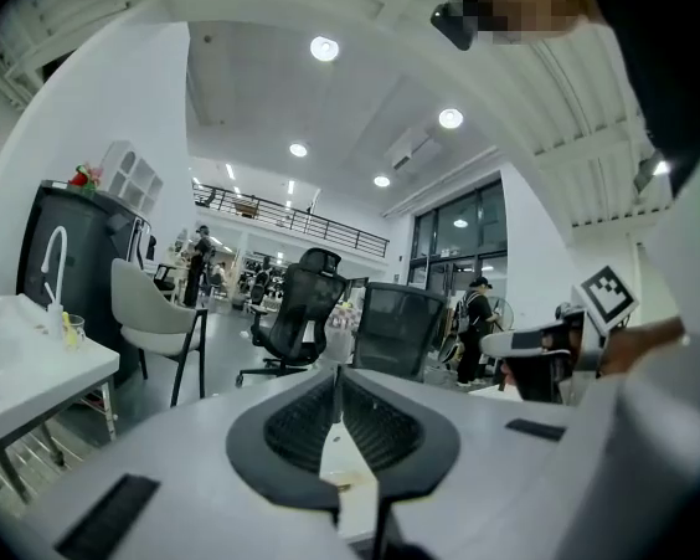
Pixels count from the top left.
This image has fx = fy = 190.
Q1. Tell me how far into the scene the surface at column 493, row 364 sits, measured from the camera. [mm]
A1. About 2840 millimeters from the camera.

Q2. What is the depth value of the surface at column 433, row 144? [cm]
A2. It's 417 centimeters away.

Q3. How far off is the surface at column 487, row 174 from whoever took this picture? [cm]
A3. Approximately 377 centimeters.

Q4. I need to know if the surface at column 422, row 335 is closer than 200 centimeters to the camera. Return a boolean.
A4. True

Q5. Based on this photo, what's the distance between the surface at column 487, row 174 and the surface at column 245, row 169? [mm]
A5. It comes to 7646 millimeters.

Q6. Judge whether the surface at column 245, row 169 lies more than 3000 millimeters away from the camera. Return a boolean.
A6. True

